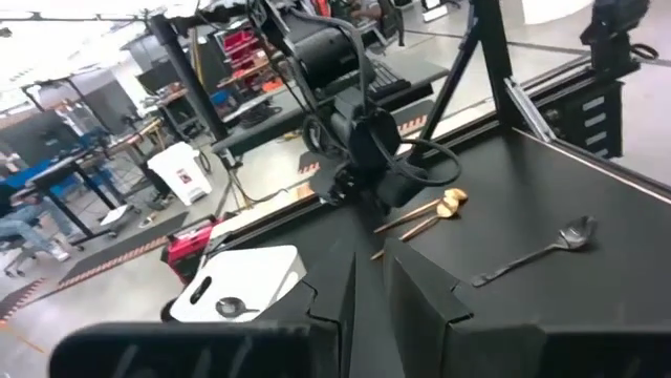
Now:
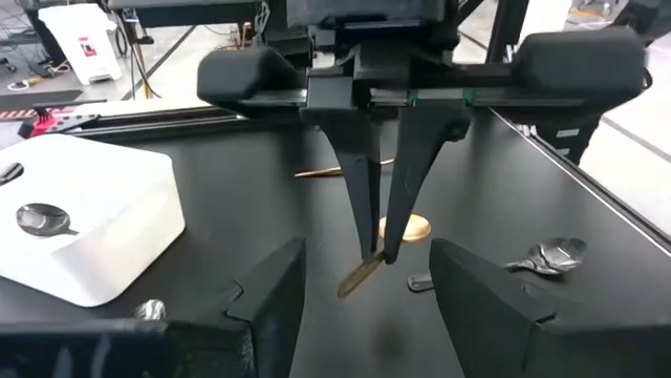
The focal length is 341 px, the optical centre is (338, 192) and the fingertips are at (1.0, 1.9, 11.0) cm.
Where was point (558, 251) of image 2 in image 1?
[571, 232]
